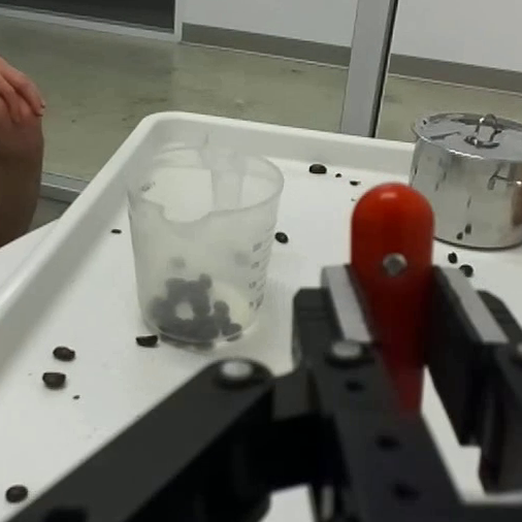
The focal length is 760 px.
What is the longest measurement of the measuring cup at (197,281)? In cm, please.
It measures roughly 11.2 cm.
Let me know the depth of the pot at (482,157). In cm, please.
The depth is 48.0 cm.
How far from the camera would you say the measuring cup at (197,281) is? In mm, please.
Roughly 371 mm.
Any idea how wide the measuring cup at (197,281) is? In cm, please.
Close to 7.0 cm.
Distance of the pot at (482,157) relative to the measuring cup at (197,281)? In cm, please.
Around 21.6 cm.
